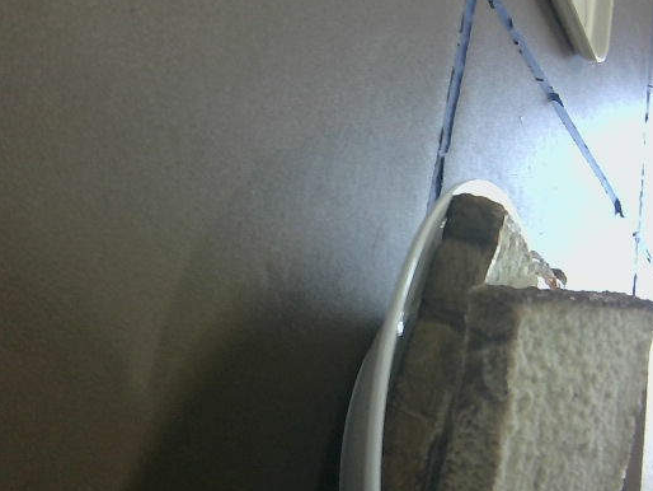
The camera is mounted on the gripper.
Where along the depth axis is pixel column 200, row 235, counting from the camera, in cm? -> ~15.6cm
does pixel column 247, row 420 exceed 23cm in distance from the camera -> No
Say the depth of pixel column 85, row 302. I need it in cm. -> ~13.1cm
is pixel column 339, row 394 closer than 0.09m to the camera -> No
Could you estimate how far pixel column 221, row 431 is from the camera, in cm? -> ~16.2cm
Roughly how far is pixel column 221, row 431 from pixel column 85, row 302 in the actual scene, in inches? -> ~2.2in
